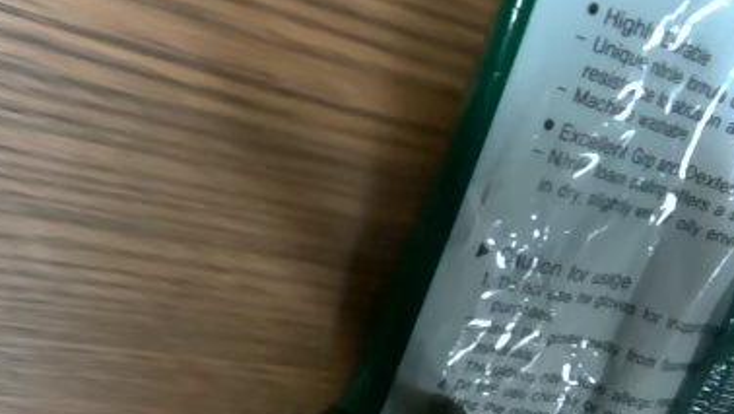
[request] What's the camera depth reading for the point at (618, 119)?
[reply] 9.2 centimeters.
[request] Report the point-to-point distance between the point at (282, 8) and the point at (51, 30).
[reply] 2.8 centimeters.
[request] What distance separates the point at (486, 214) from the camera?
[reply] 9.2 centimeters.
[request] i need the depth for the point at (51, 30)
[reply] 7.7 centimeters.
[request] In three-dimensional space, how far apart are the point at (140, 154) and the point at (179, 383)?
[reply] 3.4 centimeters.
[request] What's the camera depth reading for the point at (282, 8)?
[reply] 8.3 centimeters.
